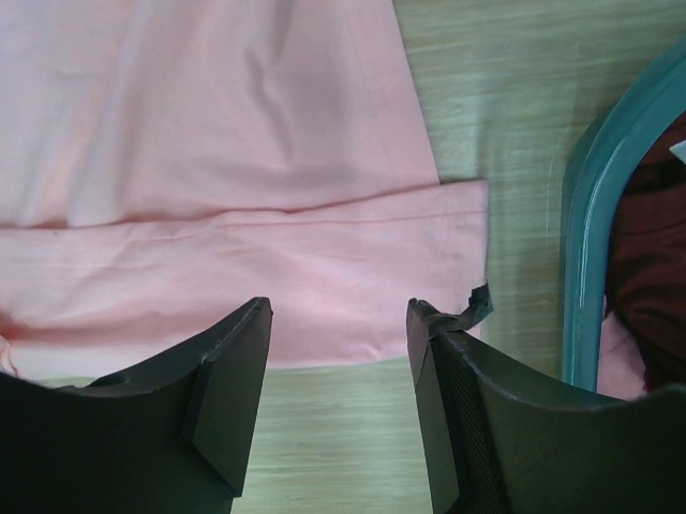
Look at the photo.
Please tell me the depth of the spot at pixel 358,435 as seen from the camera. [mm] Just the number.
328

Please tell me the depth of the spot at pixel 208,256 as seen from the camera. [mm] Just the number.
271

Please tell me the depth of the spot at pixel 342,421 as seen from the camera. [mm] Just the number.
323

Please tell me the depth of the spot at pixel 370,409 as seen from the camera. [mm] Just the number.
317

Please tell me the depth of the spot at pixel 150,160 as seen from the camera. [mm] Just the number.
248

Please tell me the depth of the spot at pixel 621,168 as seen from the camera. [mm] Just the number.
154

